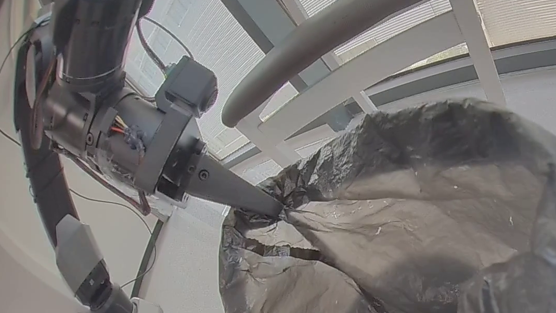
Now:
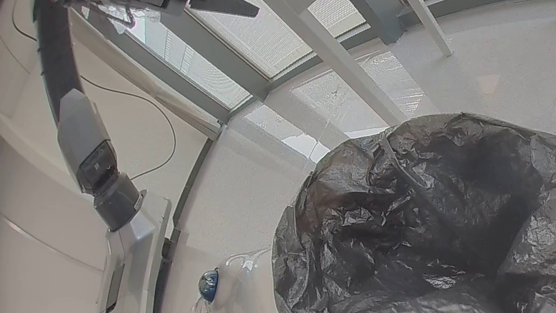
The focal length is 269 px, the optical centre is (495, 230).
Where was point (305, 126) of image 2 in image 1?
hidden
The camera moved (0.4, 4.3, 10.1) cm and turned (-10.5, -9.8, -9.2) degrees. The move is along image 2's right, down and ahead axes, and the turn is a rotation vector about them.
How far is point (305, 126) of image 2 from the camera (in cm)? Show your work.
Same point in image 1: hidden, so can't triangulate
Depth ≈ 88.4 cm
